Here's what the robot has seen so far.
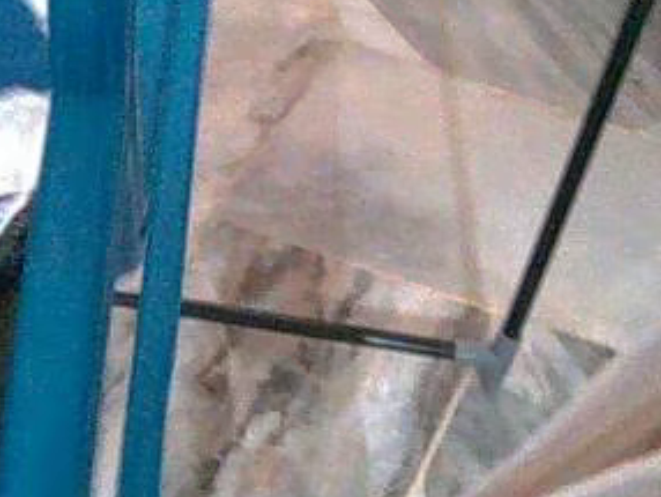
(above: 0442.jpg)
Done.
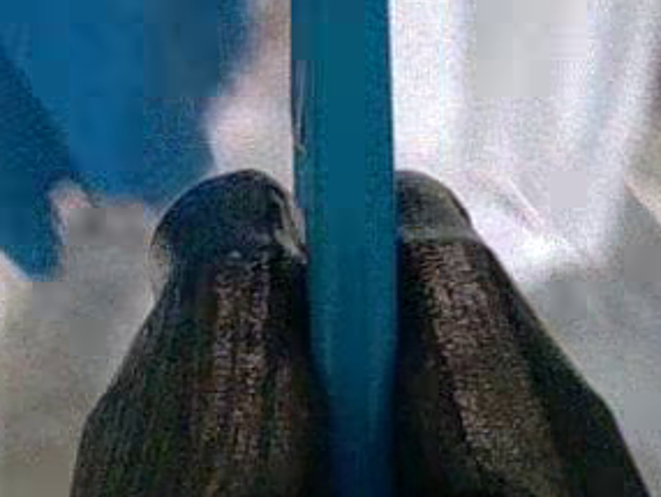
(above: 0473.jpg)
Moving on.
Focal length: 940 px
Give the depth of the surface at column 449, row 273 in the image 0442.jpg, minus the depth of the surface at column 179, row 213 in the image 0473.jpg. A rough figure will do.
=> 88 centimetres.
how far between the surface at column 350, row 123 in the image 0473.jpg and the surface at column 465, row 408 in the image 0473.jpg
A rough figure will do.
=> 2 centimetres.
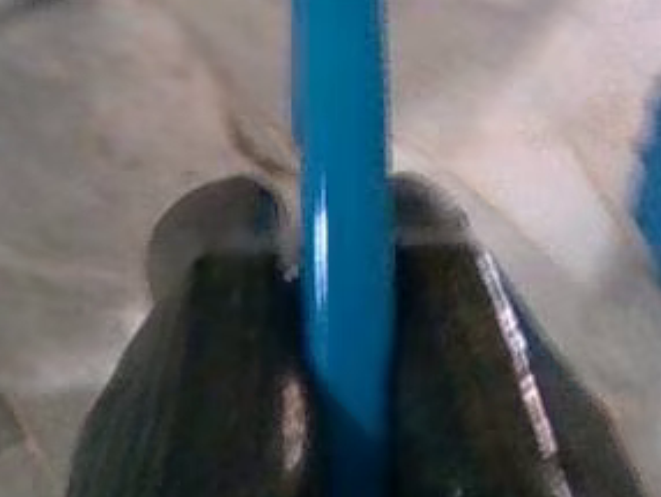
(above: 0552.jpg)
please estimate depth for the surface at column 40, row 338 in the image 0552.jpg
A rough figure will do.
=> 77 centimetres.
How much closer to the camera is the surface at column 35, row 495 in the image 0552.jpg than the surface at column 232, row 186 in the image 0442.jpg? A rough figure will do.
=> 25 centimetres.
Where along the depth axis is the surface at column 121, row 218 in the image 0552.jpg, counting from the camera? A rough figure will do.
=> 82 centimetres.
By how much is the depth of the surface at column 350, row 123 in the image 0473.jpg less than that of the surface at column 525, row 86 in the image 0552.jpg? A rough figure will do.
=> 82 centimetres.
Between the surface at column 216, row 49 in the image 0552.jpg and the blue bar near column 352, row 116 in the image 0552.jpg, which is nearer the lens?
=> The blue bar near column 352, row 116 in the image 0552.jpg.
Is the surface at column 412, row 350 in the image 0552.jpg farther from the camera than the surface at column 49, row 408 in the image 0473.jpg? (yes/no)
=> No.
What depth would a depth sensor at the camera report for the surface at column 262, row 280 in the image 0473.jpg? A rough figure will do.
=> 7 centimetres.
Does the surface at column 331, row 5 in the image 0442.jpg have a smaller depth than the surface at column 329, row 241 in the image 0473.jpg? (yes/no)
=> No.
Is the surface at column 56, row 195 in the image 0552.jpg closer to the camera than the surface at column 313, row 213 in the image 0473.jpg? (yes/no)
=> No.
